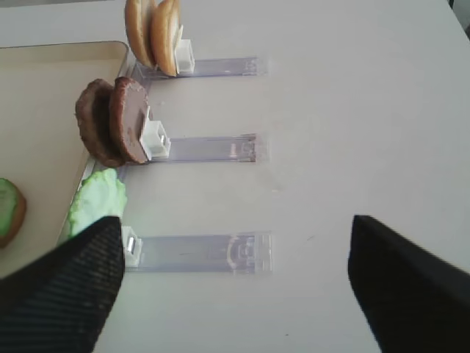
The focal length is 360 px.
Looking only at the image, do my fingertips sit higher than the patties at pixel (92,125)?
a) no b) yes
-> a)
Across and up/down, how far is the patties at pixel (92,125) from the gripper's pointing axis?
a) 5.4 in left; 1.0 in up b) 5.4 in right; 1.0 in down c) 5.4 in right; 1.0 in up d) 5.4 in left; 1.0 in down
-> d)
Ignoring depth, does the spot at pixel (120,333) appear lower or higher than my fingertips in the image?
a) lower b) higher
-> a)
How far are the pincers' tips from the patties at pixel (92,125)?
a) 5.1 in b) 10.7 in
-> b)
